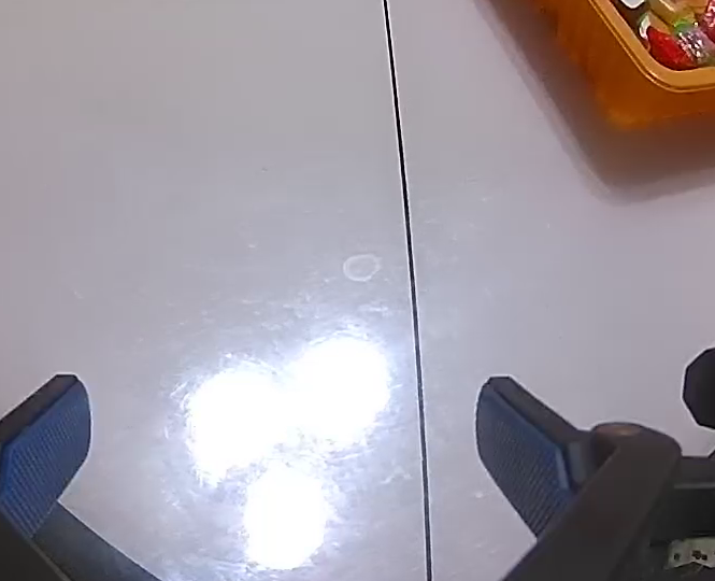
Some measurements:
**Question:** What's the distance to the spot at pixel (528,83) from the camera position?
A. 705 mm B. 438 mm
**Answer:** B

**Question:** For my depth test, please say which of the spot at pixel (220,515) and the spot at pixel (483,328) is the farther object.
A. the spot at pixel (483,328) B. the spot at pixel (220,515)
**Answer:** A

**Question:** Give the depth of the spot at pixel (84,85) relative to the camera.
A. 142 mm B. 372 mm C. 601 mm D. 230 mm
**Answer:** B

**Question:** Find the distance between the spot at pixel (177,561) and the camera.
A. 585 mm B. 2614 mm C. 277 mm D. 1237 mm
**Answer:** C

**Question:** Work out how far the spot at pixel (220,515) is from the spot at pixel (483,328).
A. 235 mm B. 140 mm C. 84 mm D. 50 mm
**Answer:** B

